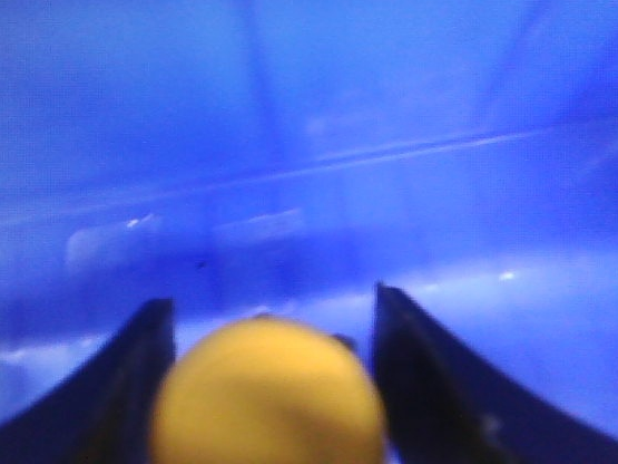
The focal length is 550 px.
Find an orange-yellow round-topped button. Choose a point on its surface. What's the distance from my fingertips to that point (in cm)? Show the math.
Where the fingertips would meet: pixel (276, 334), depth: about 11.7 cm
Orange-yellow round-topped button: pixel (267, 392), depth: about 8.7 cm
Forward = object depth - fingertip depth = 8.7 - 11.7 = -3.0 cm
Right of the fingertips: about -0.2 cm
Down from the fingertips: about 0.1 cm
Straight-line distance = sqrt(forward^2 + right^2 + down^2) = sqrt((-3.0)^2 + (-0.2)^2 + 0.1^2) = 3.0 cm
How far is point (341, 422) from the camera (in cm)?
8.4
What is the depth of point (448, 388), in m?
0.077
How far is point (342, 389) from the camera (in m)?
0.085
